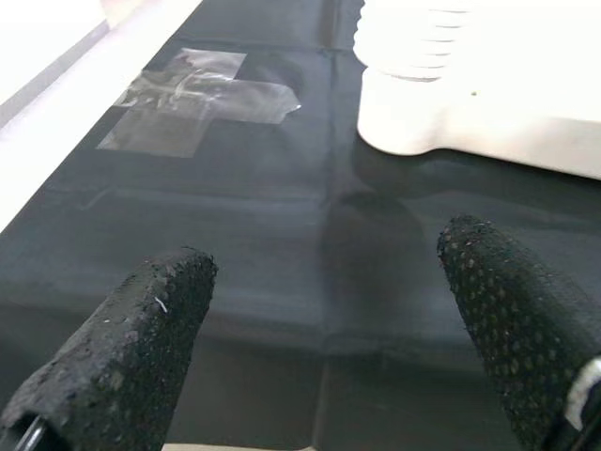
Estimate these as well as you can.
What depth would a depth sensor at the camera report for the spot at pixel (x=413, y=104)?
The camera is separated from the spot at pixel (x=413, y=104) by 215 mm.

Give me the depth of point (x=398, y=39).
The camera sees point (x=398, y=39) at a depth of 179 mm.

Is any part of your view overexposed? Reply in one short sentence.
Yes, the white areas near the top are washed out by bright light.

I'd like the distance from the camera to point (x=556, y=190).
Seen from the camera, point (x=556, y=190) lies at a depth of 226 mm.

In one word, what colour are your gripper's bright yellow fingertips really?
Black

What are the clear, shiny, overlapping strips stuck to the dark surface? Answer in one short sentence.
They look like pieces of clear adhesive tape.

Can you tell how far point (x=576, y=318) is from the camera?
Point (x=576, y=318) sits 62 mm from the camera.

